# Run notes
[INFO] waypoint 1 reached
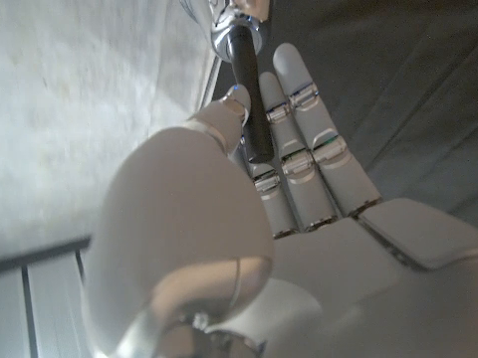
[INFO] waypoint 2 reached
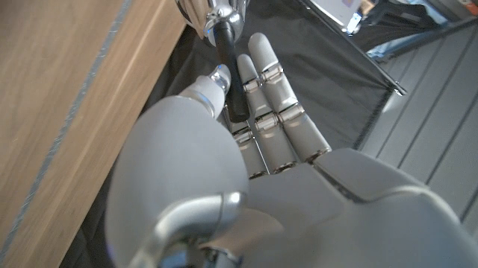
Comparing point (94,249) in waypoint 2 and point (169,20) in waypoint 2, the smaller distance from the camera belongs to point (169,20) in waypoint 2.
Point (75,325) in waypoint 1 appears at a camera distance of 106 cm.
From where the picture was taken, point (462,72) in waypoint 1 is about 41 cm away.
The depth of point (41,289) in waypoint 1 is 113 cm.
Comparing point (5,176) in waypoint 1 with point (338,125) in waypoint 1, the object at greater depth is point (5,176) in waypoint 1.
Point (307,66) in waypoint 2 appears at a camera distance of 62 cm.
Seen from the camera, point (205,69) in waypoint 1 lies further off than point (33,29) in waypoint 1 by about 37 cm.
